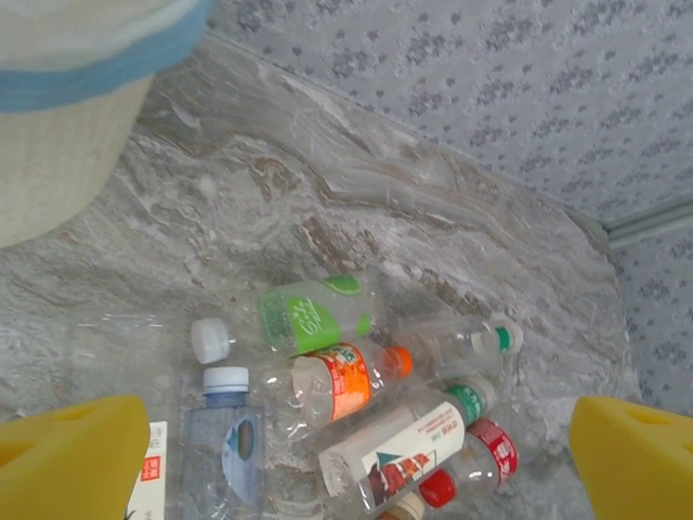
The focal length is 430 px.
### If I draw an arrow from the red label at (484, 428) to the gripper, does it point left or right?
left

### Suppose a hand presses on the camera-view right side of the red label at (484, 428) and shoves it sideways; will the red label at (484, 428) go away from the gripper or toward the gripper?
toward the gripper

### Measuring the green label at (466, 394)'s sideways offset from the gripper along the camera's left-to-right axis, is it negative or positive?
positive

